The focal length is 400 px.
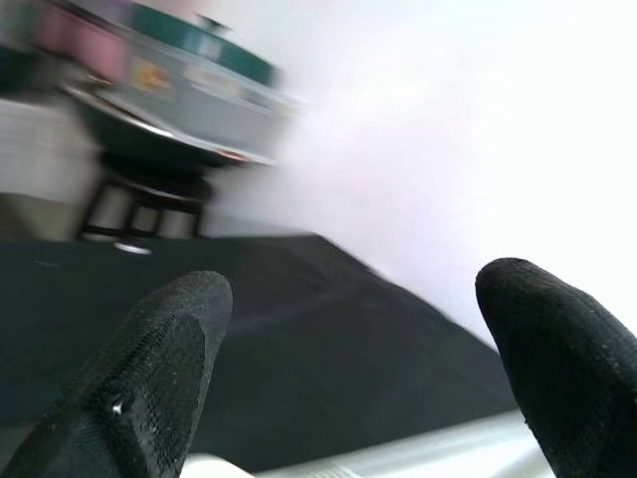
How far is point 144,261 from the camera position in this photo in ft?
1.459

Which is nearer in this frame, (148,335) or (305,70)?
(148,335)

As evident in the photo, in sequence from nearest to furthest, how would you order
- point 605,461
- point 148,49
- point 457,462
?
point 605,461 → point 457,462 → point 148,49

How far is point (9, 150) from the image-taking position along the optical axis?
806 millimetres

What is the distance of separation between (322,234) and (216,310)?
75.7 centimetres

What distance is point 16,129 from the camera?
31.48 inches

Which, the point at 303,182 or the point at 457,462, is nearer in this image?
the point at 457,462

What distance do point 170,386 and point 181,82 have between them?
760 mm

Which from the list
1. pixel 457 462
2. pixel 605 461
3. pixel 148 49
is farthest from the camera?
pixel 148 49

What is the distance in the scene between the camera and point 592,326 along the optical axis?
67 millimetres

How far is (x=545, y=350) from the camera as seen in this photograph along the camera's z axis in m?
0.074

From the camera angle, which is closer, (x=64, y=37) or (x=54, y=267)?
(x=54, y=267)

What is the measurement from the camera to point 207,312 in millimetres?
83

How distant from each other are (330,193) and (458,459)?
1.852 feet

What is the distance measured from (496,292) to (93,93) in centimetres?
84.8

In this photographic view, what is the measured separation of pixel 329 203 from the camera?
0.835m

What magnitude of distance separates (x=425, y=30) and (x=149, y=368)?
2.700ft

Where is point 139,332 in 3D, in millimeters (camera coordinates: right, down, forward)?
(-30, 16, 67)

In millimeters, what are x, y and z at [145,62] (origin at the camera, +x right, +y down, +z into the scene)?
(-336, -333, 775)

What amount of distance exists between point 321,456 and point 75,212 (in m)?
0.885

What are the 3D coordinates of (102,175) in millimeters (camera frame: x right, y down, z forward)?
(-451, -124, 833)

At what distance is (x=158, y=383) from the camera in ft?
0.211

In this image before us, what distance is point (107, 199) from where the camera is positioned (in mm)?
858
